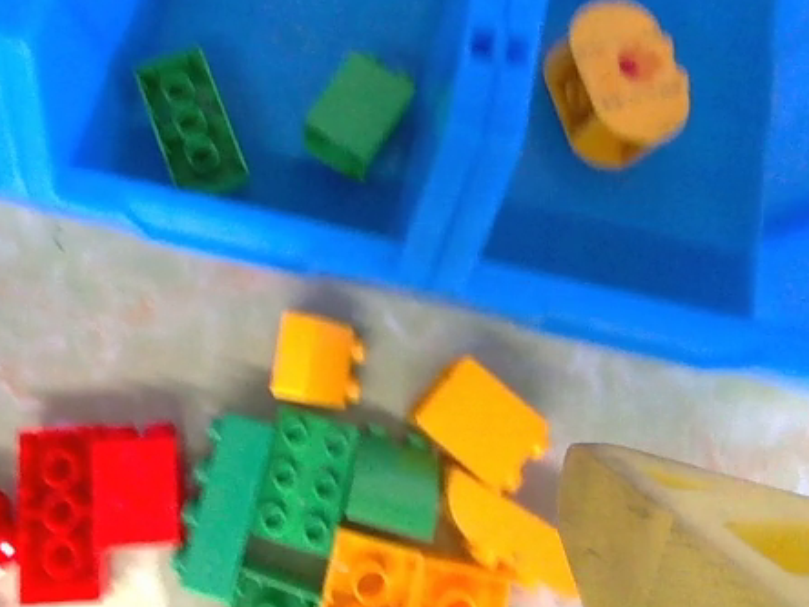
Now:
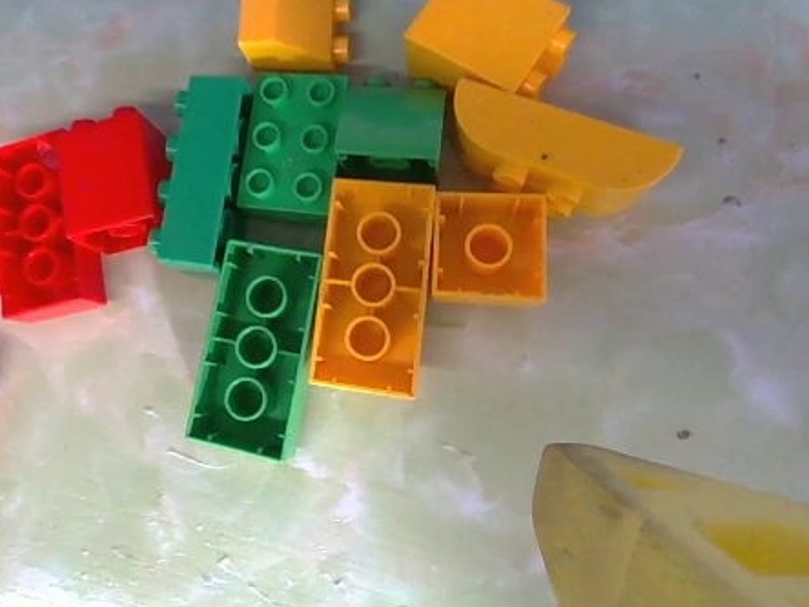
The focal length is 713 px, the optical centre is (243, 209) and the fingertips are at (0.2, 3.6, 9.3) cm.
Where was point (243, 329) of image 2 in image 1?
out of view
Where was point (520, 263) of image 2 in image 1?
out of view
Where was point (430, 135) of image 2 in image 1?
[425, 514]
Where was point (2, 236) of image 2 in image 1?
[24, 519]
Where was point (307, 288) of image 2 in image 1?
out of view
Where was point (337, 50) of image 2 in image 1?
[351, 394]
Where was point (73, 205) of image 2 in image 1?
[104, 514]
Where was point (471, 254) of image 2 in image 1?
out of view
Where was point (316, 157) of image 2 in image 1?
[325, 505]
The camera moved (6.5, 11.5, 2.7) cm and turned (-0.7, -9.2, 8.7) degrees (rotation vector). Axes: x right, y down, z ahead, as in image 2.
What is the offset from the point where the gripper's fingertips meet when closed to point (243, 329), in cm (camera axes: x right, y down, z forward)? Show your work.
Same point in image 1: out of view, so can't triangulate
Depth ≈ 22.9 cm
Right of the camera = (x − centre x) × depth ÷ focal length = (243 − 243) × 22.9 ÷ 713 = 0.0 cm
Down from the camera = (y − centre y) × depth ÷ focal length = (329 − 209) × 22.9 ÷ 713 = 3.9 cm
From the fingertips = (right, down, depth) − fingertips = (0.0, 3.9, 22.9) − (0.2, 3.6, 9.3) = (-0.2, 0.3, 13.6) cm
Is that point where the fingertips would close? no
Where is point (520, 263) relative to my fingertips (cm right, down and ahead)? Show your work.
Same point in image 1: out of view, so can't triangulate
Depth ≈ 20.9 cm
Right of the camera = (x − centre x) × depth ÷ focal length = (520 − 243) × 20.9 ÷ 713 = 8.1 cm
Down from the camera = (y − centre y) × depth ÷ focal length = (263 − 209) × 20.9 ÷ 713 = 1.6 cm
From the fingertips = (right, down, depth) − fingertips = (8.1, 1.6, 20.9) − (0.2, 3.6, 9.3) = (7.9, -2.0, 11.6) cm
Is that point where the fingertips would close? no
